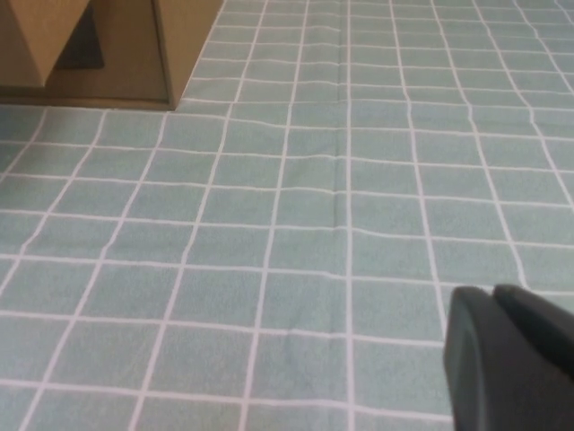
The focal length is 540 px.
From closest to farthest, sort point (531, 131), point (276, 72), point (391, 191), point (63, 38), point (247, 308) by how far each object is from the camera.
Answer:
point (63, 38)
point (247, 308)
point (391, 191)
point (531, 131)
point (276, 72)

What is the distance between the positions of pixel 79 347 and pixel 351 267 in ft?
0.49

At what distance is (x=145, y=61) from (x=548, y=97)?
33.3 cm

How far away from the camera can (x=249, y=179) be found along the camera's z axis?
37.7cm

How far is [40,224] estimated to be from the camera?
0.34 meters

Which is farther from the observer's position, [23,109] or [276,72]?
[276,72]

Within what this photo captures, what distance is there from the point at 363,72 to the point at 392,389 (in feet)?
1.07

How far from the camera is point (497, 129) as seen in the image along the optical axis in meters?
0.42

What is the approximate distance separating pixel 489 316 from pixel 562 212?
293mm

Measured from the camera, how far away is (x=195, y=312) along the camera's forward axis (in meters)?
0.29

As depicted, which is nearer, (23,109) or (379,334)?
(379,334)

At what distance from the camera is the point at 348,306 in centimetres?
29.0

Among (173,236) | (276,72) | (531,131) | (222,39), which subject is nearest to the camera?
(173,236)

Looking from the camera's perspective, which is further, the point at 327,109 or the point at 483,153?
the point at 327,109

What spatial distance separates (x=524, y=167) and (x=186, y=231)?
24.0 cm

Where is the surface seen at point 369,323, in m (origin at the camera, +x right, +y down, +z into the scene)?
(0.047, 0.053, 0.281)

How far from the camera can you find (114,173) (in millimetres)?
381

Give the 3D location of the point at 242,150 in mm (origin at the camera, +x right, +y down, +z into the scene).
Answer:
(-28, -53, 402)

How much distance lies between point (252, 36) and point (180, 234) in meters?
0.30

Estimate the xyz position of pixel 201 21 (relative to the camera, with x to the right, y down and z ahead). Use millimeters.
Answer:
(-75, -191, 520)

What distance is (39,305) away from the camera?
0.958 feet

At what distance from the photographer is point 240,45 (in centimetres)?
54.2

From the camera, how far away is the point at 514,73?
0.49 meters
